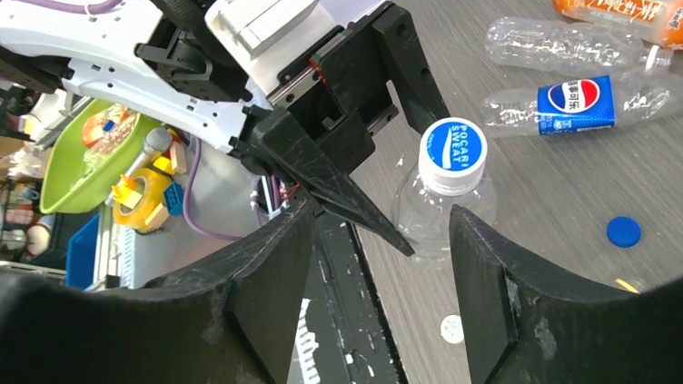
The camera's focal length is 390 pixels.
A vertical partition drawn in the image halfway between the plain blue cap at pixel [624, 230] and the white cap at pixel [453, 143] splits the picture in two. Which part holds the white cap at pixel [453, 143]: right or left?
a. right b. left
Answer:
b.
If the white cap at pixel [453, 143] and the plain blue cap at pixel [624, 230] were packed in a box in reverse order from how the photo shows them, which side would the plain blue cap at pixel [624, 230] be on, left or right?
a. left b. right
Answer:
a.
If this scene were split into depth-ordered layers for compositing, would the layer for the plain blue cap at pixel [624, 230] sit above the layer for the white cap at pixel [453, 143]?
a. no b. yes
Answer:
a.
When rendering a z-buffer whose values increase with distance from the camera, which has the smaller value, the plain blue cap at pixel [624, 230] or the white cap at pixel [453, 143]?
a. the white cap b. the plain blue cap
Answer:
a.
